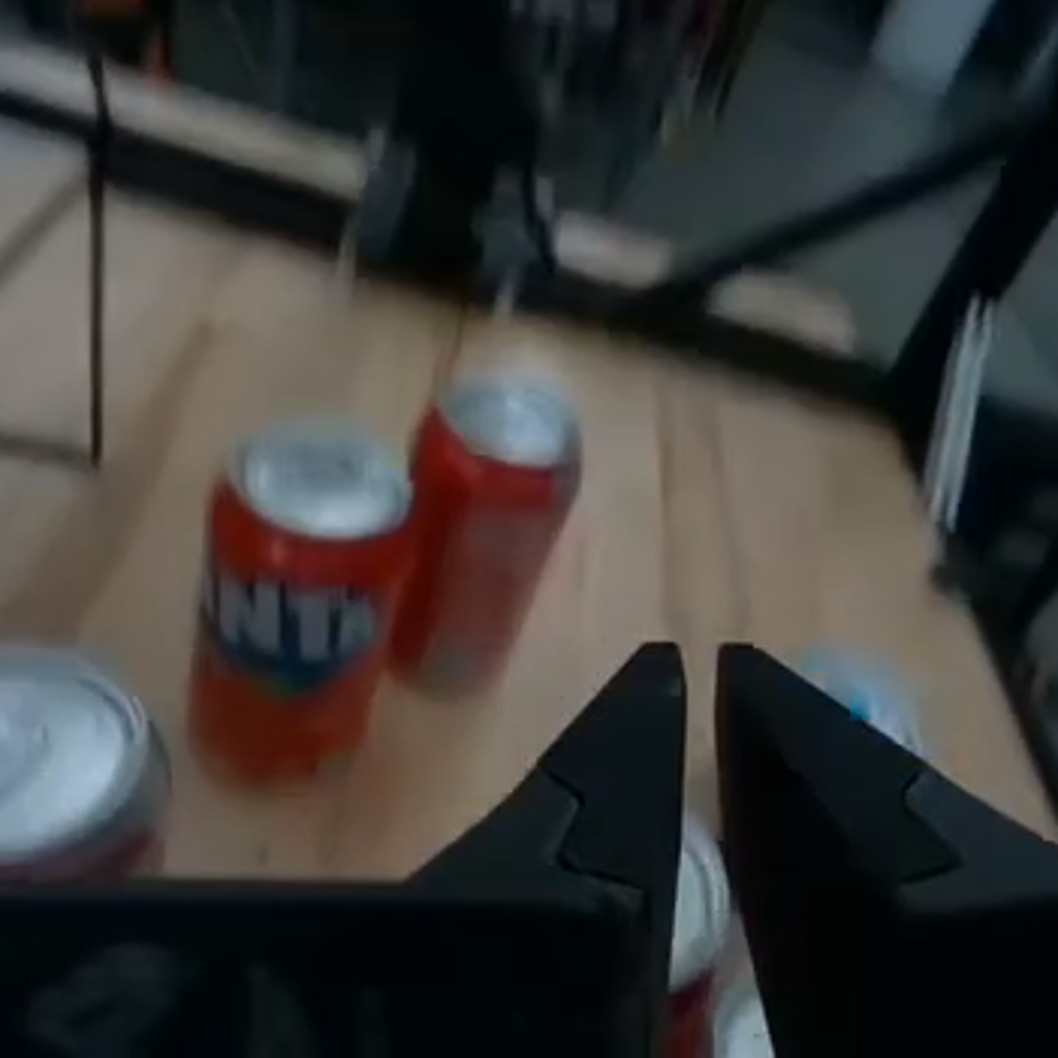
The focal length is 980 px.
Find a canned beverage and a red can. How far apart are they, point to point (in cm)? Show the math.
Canned beverage: pixel (311, 544), depth: about 28.2 cm
Red can: pixel (498, 438), depth: about 35.4 cm
Difference across the image: about 5.9 cm
Depth difference = 35.4 - 28.2 = 7.2 cm
Total distance = sqrt(difference across the image^2 + depth difference^2) = sqrt(5.9^2 + 7.2^2) = 9.3 cm
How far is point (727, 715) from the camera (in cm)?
9.7
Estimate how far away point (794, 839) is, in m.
0.076
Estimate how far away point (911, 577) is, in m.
0.599
